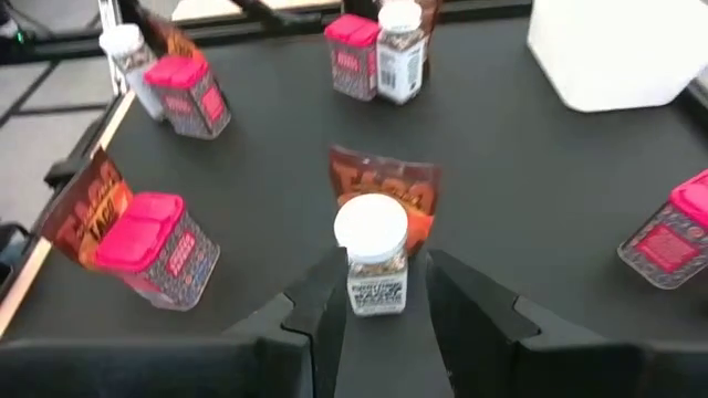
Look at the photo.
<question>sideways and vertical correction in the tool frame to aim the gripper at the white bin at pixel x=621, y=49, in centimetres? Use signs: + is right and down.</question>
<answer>27.8, -7.4</answer>
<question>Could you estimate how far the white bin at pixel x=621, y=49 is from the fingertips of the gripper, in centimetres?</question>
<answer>43.4</answer>
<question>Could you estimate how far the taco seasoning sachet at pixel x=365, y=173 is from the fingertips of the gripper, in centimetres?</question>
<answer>13.8</answer>
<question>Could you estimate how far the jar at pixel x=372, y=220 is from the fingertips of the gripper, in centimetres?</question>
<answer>11.4</answer>
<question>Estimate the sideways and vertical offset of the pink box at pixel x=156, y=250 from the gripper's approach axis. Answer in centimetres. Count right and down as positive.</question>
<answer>-15.6, 7.0</answer>
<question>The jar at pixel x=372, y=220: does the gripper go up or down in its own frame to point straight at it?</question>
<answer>down</answer>
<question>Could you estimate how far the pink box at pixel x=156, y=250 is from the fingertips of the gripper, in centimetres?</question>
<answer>21.7</answer>
